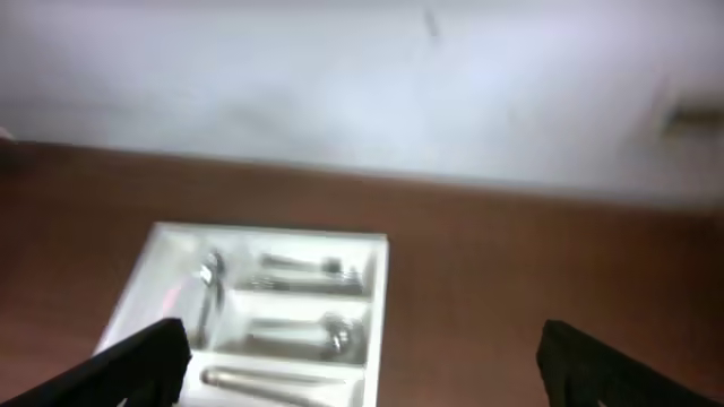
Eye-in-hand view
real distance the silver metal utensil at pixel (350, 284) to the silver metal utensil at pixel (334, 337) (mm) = 97
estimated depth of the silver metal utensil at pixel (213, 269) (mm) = 674
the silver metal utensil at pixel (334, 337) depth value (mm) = 598
